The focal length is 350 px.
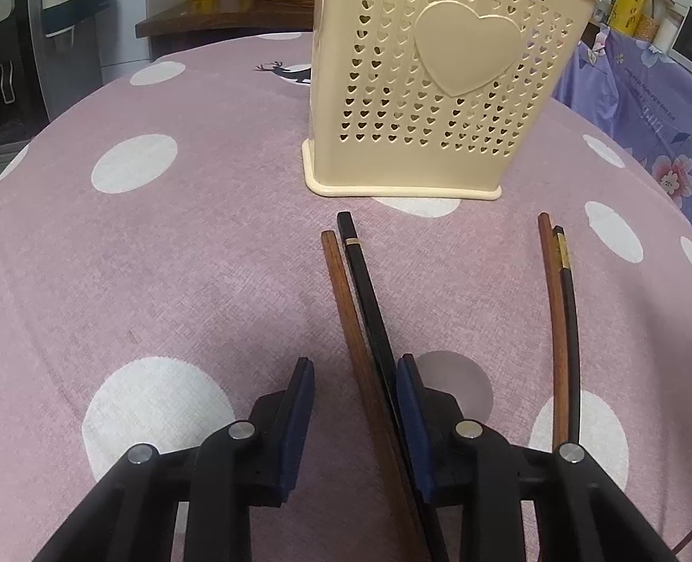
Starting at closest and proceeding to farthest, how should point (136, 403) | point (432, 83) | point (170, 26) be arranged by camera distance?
point (136, 403)
point (432, 83)
point (170, 26)

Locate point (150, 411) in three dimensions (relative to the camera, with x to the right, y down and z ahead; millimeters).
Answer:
(-76, 51, 112)

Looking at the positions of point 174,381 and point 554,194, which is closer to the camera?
point 174,381

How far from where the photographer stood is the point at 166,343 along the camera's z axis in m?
0.130

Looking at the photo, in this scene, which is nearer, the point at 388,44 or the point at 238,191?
the point at 388,44

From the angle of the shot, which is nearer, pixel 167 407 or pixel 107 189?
pixel 167 407

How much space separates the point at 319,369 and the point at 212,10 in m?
0.805

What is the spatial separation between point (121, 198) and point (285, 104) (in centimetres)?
15.7

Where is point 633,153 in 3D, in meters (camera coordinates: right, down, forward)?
(0.758, -0.336, 0.625)

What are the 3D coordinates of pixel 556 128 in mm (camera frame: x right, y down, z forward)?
(257, -186, 335)

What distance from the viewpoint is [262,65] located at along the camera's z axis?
0.319 metres

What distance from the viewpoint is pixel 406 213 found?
0.194m

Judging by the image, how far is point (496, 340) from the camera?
0.495ft

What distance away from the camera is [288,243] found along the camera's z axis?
0.557 ft

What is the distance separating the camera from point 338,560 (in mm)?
90

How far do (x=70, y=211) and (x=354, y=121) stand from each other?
0.607 ft

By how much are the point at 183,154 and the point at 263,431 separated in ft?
0.650

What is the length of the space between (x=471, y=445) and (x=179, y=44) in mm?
872

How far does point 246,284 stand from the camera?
153mm

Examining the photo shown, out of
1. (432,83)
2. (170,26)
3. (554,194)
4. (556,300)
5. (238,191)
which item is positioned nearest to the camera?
(432,83)

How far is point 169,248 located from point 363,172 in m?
0.113

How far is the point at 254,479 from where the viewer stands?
0.067 m

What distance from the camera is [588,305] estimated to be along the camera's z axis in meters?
0.172
